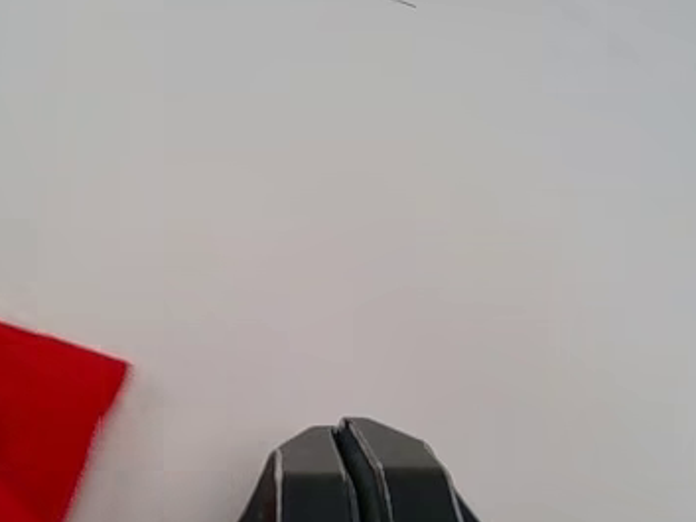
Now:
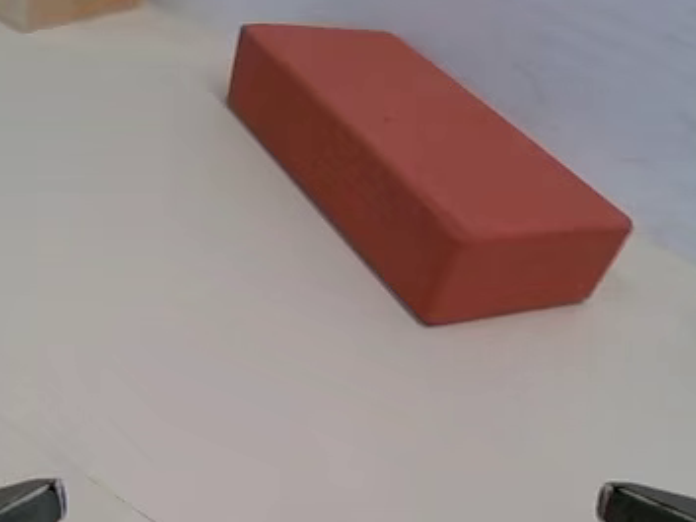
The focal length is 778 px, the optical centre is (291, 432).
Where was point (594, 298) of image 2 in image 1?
out of view
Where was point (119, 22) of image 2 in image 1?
out of view
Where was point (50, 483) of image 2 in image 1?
on the gripper
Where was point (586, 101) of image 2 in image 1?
out of view
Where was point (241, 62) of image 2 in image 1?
out of view
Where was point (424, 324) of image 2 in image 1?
out of view
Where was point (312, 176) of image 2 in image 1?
out of view
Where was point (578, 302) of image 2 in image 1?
out of view
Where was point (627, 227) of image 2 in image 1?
out of view
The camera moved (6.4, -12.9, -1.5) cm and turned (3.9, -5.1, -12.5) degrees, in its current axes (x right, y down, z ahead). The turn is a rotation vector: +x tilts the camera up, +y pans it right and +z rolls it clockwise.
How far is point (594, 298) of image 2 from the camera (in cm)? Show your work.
In image 1: out of view, so can't triangulate
Depth by eye ~ 42.0 cm
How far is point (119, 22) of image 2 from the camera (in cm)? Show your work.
In image 1: out of view, so can't triangulate
Depth by eye ~ 53.6 cm
